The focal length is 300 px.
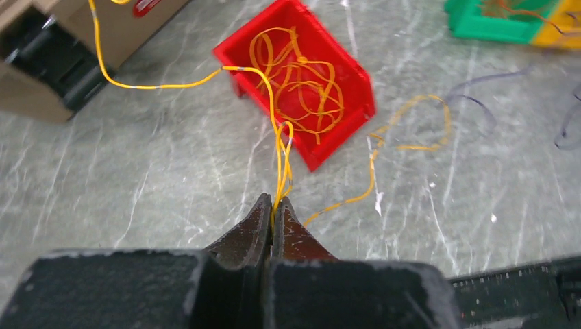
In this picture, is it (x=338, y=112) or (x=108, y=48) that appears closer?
(x=108, y=48)

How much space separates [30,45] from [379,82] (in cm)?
38.9

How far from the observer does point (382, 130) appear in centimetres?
42.3

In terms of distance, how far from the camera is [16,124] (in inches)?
14.55

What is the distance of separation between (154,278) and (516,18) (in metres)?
0.569

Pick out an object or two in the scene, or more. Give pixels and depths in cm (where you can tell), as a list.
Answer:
- yellow wire (279,147)
- red bin (339,140): 37.9 cm

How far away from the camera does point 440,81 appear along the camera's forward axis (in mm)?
439

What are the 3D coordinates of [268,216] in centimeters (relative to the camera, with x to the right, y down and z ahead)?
(-0.8, 1.9, 11.1)

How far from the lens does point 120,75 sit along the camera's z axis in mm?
388

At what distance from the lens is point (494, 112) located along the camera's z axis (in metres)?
0.445

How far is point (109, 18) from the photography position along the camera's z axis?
303mm

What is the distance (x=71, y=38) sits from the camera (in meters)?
0.253

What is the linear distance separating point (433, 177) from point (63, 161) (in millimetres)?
499

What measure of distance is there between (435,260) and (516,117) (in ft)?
0.832

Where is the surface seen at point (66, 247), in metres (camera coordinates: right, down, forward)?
(-0.280, 0.101, 0.365)

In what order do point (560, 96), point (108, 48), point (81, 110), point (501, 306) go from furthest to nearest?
1. point (560, 96)
2. point (501, 306)
3. point (81, 110)
4. point (108, 48)

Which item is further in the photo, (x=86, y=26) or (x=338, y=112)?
(x=338, y=112)

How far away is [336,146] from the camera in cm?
37.9
